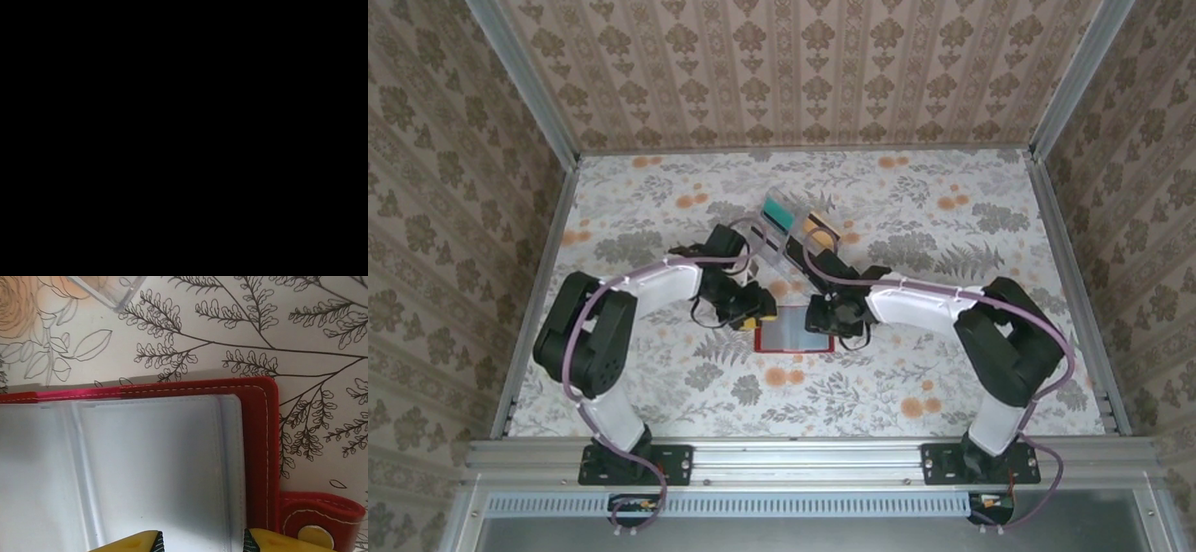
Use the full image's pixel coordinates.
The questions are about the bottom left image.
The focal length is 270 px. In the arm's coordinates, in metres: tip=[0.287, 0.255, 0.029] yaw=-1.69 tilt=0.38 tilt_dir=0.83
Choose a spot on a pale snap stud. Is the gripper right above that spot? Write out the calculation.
Pale snap stud: at (313, 535)
Going straight down, the gripper lands at: (209, 530)
Offset right in the picture ≈ 0.036 m
Offset up in the picture ≈ 0.003 m
Picture right, in the arm's axes = (cos(yaw), sin(yaw)) = (cos(-1.69), sin(-1.69)) = (-0.119, -0.993)
Picture up, in the arm's axes = (-sin(yaw), cos(yaw)) = (0.993, -0.119)
Move = offset right · picture right + offset up · picture up = 0.036 · (-0.119, -0.993) + 0.003 · (0.993, -0.119) = (-0.001, -0.036) m
New position = tip + move = (0.287, 0.255) + (-0.001, -0.036) = (0.286, 0.219) m
Length of the move = √((-0.001)² + (-0.036)²) = 0.036 m
Lined up (within 0.02 m)? 0.036 ≥ 0.02, so no
